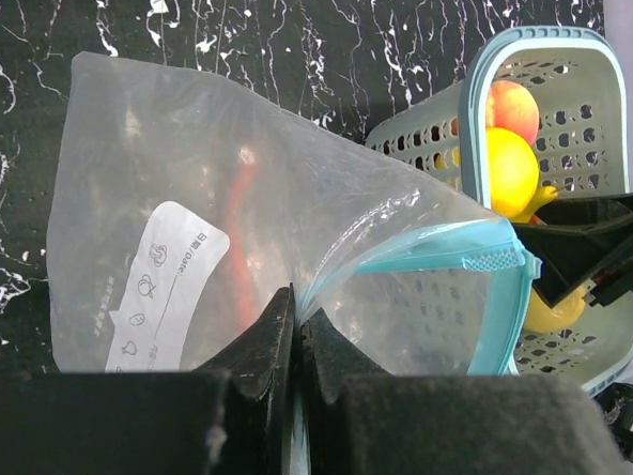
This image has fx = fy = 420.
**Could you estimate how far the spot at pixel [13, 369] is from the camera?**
30.0 cm

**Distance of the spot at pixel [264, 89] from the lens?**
39.6 cm

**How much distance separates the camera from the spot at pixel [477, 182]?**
29.5 cm

